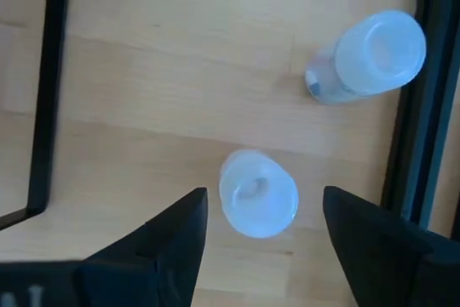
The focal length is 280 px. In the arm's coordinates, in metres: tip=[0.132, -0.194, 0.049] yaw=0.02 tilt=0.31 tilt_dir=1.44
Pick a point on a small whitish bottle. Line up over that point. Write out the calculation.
Small whitish bottle: at (258, 192)
Spot straight below the gripper: (267, 193)
Offset right in the picture ≈ -0.003 m
Offset up in the picture ≈ 0.000 m
Picture right, in the arm's axes = (cos(yaw), sin(yaw)) = (cos(0.02), sin(0.02)) = (1.000, 0.020)
Picture up, in the arm's axes = (-sin(yaw), cos(yaw)) = (-0.020, 1.000)
Move = offset right × picture right + offset up × picture up = -0.003 × (1.000, 0.020) + 0.000 × (-0.020, 1.000) = (-0.003, 0.000) m
Target = tip + move = (0.132, -0.194) + (-0.003, 0.000) = (0.129, -0.194) m
Distance to move = √((-0.003)² + 0.000²) = 0.003 m
Already lined up (within 0.02 m)? 0.003 < 0.02, so yes
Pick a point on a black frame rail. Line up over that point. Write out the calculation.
Black frame rail: at (432, 111)
Spot straight below the gripper: (267, 193)
Offset right in the picture ≈ 0.107 m
Offset up in the picture ≈ 0.040 m
Picture right, in the arm's axes = (cos(yaw), sin(yaw)) = (cos(0.02), sin(0.02)) = (1.000, 0.020)
Picture up, in the arm's axes = (-sin(yaw), cos(yaw)) = (-0.020, 1.000)
Move = offset right × picture right + offset up × picture up = 0.107 × (1.000, 0.020) + 0.040 × (-0.020, 1.000) = (0.106, 0.042) m
Target = tip + move = (0.132, -0.194) + (0.106, 0.042) = (0.238, -0.152) m
Distance to move = √(0.106² + 0.042²) = 0.114 m
Already lined up (within 0.02 m)? 0.114 ≥ 0.02, so no
